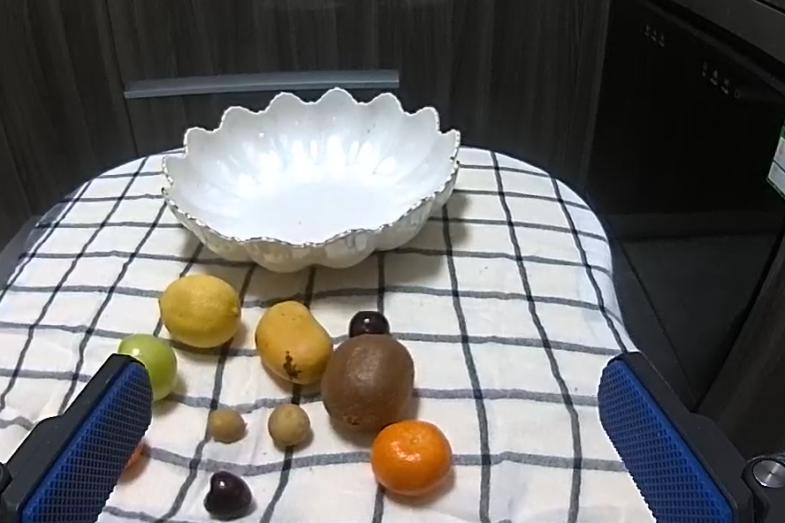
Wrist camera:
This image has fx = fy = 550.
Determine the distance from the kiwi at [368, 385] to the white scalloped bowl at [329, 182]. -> ~308 mm
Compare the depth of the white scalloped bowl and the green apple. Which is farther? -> The white scalloped bowl
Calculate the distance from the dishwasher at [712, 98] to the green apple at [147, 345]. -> ~670 mm
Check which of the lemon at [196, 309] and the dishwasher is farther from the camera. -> The dishwasher
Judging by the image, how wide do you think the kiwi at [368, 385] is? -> ~56 mm
